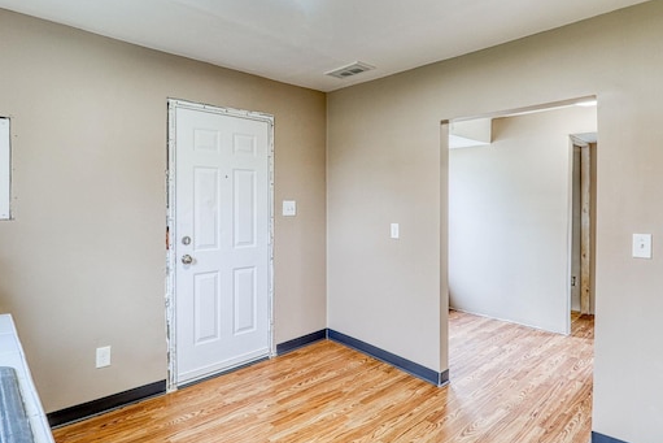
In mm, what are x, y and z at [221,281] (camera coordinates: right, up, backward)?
(-849, -456, -3052)

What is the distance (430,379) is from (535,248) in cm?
203

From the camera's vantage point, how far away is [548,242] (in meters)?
4.02

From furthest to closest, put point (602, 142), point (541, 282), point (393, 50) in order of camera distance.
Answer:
point (541, 282)
point (393, 50)
point (602, 142)

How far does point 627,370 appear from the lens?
2055 mm

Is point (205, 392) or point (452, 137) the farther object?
point (452, 137)

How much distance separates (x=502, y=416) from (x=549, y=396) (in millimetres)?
480

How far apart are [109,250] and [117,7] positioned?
140cm

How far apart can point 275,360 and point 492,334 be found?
217cm

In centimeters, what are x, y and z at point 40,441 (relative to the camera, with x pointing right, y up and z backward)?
(-55, -41, -76)

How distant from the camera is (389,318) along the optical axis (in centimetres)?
325

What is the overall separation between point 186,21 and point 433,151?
1.82 meters

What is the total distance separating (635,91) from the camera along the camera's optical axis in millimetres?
1967

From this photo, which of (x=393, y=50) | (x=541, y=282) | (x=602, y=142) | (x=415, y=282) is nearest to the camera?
(x=602, y=142)

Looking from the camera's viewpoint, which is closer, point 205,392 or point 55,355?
point 55,355

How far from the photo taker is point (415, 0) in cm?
193

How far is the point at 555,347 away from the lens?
3611 millimetres

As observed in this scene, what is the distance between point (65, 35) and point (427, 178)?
247cm

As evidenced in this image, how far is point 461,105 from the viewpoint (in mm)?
2686

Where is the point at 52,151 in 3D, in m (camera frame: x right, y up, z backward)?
(-1.59, 0.40, -2.25)

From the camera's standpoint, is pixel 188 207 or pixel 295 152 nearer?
pixel 188 207

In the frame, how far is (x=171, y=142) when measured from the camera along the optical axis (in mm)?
2722

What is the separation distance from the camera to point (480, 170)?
4563mm
